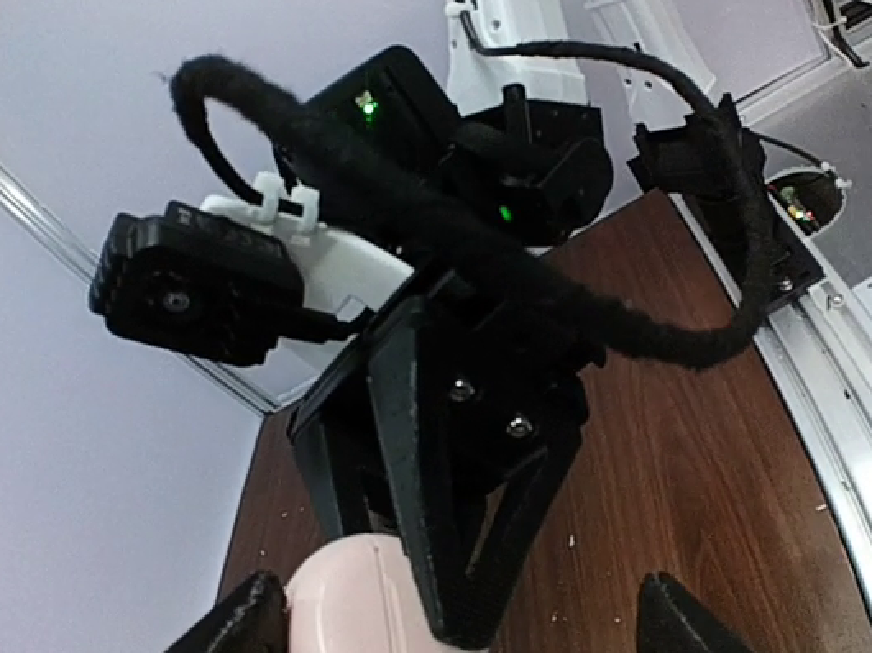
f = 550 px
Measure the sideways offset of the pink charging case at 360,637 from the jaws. About 0.8 in to the left, I think.
